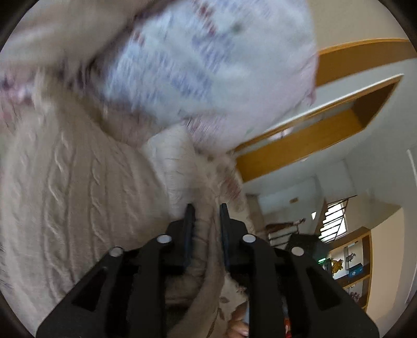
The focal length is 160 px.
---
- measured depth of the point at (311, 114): 61.3cm.
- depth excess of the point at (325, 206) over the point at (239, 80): 257.6cm.
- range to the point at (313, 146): 133.6cm.
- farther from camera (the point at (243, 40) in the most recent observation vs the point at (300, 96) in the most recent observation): The point at (300, 96) in the most recent observation.
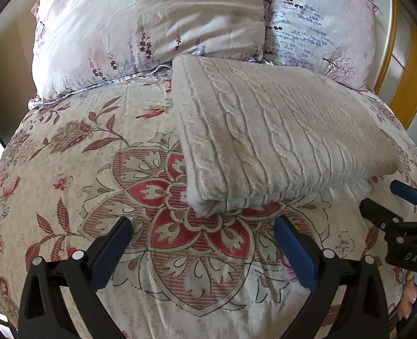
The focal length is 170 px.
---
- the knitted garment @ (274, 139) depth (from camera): 10.6cm.
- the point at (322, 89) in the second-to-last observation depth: 45.5cm.
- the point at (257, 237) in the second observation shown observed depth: 10.4cm.
